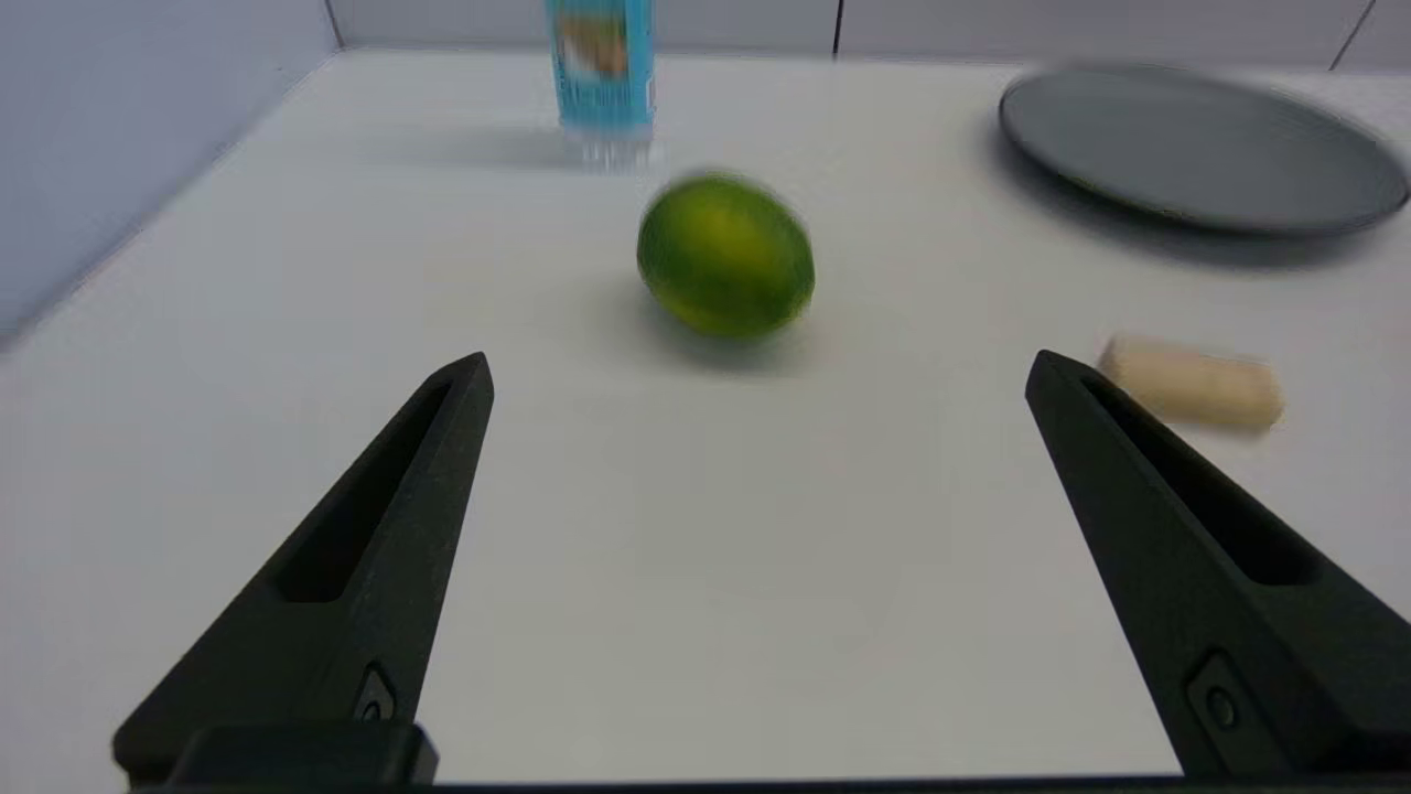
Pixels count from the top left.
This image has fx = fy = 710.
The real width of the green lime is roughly 8 cm.
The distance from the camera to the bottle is 41 cm.
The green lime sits 29 cm from the camera.
